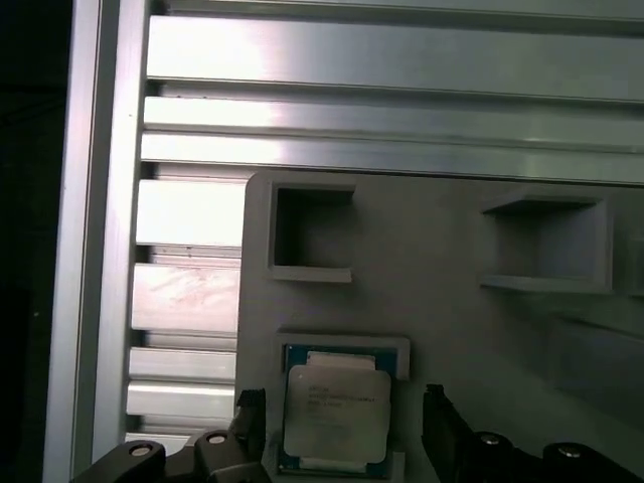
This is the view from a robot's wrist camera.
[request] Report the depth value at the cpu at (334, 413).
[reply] approx. 16.4 cm
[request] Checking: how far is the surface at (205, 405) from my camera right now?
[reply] approx. 18.7 cm
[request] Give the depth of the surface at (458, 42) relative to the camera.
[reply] approx. 19.2 cm
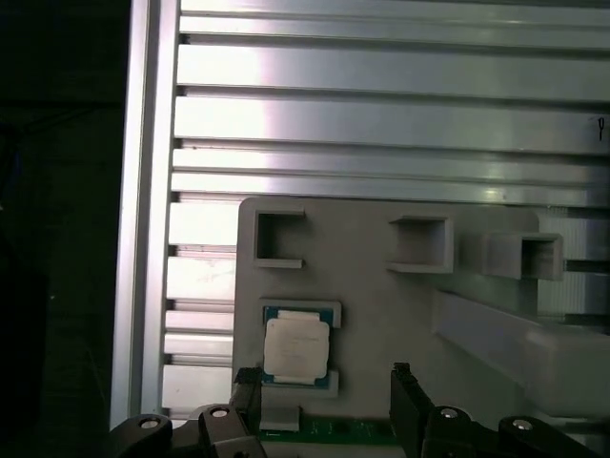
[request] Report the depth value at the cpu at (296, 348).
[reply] approx. 25.5 cm
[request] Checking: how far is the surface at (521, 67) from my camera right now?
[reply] approx. 28.3 cm
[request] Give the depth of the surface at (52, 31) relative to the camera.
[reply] approx. 112.3 cm
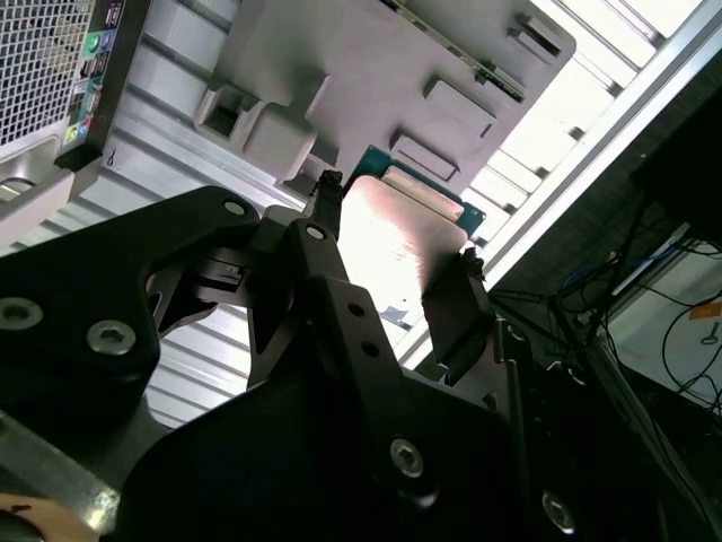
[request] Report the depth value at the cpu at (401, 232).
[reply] approx. 14.2 cm
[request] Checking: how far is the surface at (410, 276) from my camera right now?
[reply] approx. 15.1 cm
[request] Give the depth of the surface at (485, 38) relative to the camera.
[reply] approx. 31.7 cm
